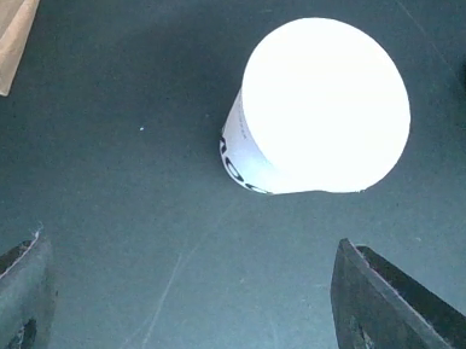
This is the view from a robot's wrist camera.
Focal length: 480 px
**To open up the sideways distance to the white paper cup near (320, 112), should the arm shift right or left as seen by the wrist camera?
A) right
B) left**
B

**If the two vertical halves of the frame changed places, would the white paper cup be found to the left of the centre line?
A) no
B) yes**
B

